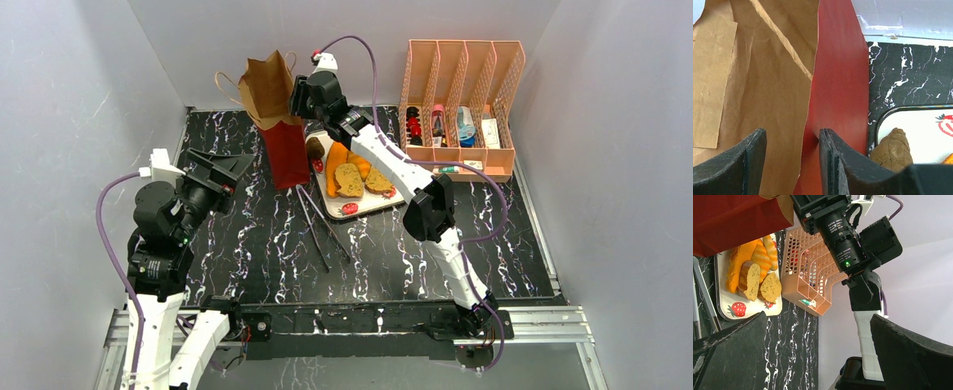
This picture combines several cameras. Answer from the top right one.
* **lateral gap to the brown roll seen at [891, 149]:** 4.8 in right
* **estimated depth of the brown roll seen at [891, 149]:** 11.6 in
